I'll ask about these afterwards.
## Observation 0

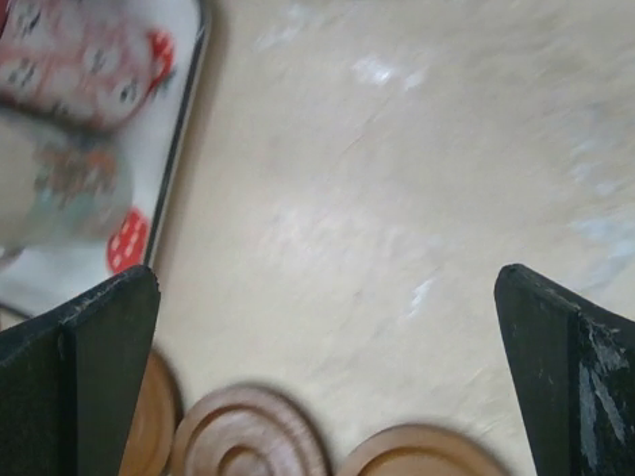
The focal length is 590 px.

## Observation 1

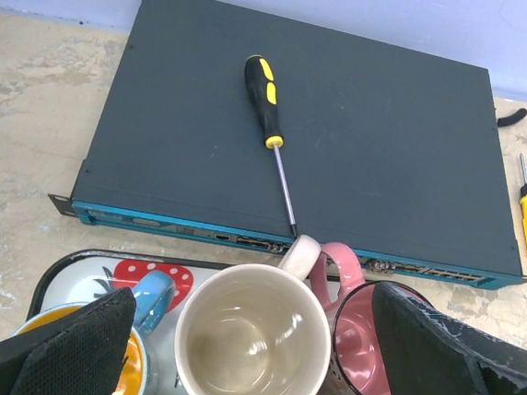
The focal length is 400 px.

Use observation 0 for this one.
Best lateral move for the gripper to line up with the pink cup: left.
